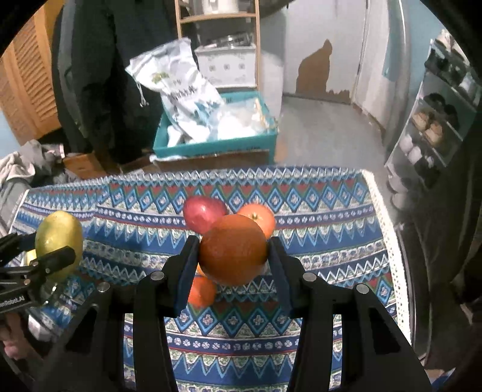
If the orange located at x=233, y=249 were perfectly sharp in this shot, would any blur on the red apple come from it being in front of the focus or behind the focus?
Answer: behind the focus
If both were identical tools, which would look smaller to this wrist camera, the orange located at x=233, y=249 or the red apple?
Answer: the red apple
